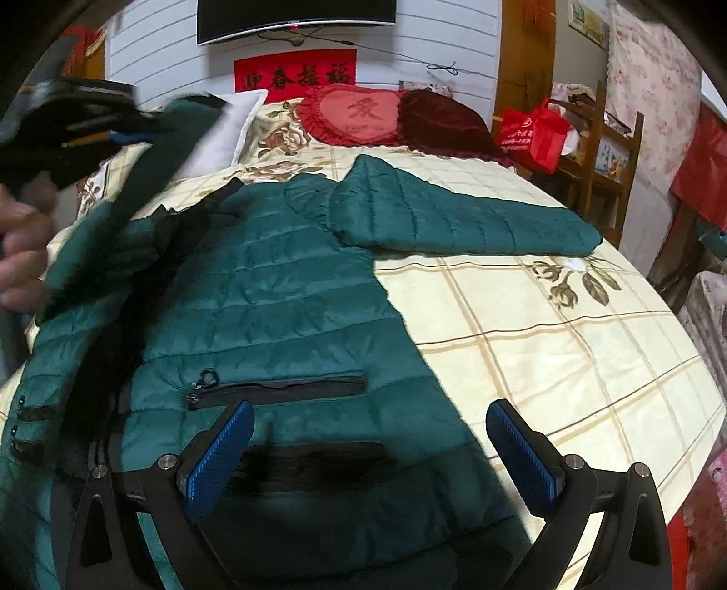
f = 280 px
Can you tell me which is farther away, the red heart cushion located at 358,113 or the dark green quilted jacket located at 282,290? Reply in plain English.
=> The red heart cushion, it's more distant.
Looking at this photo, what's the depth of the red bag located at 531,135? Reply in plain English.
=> The depth is 78cm.
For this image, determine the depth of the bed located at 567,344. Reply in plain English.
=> About 21cm from the camera.
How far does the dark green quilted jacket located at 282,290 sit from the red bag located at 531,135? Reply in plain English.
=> Just about 117cm.
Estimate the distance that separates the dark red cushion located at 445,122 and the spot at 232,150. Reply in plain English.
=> Around 82cm.
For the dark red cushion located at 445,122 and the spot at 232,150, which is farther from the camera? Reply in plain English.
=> I think the dark red cushion located at 445,122.
